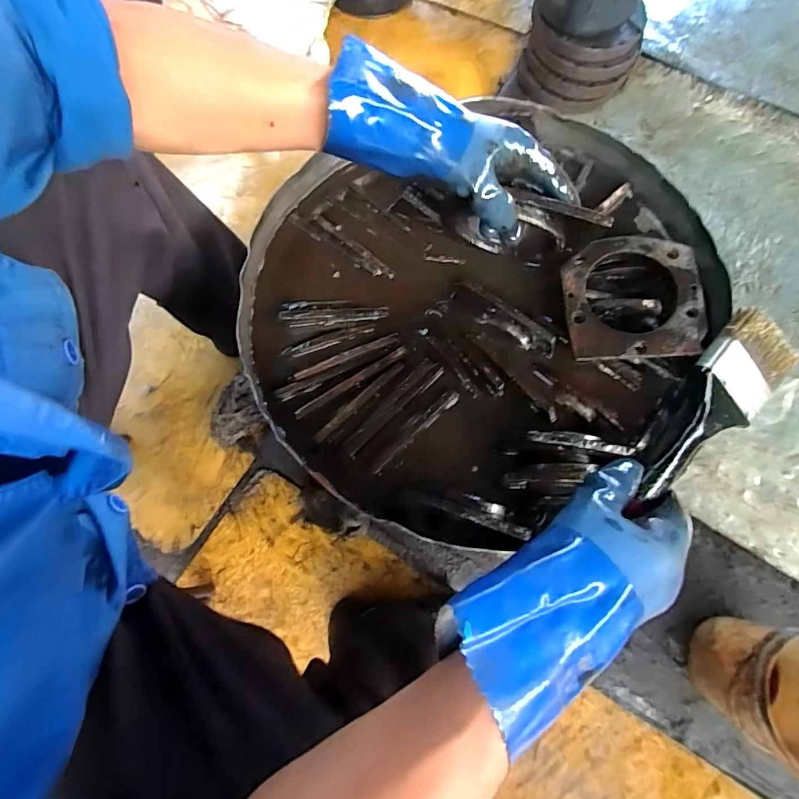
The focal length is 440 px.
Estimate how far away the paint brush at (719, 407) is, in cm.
33.7
